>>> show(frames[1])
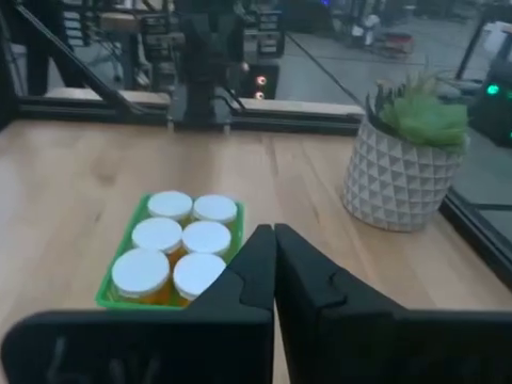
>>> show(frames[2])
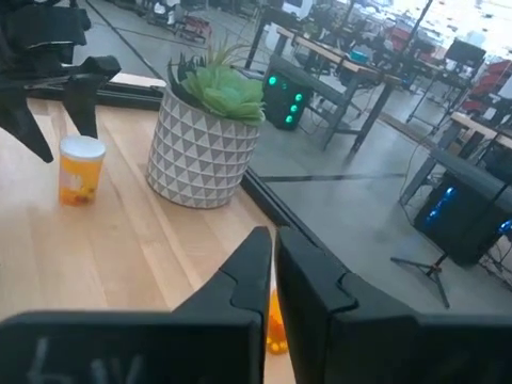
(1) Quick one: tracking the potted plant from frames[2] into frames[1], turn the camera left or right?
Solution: right
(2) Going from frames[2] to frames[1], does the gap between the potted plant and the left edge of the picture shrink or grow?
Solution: grow
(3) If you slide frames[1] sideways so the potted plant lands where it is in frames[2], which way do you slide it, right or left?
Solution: left
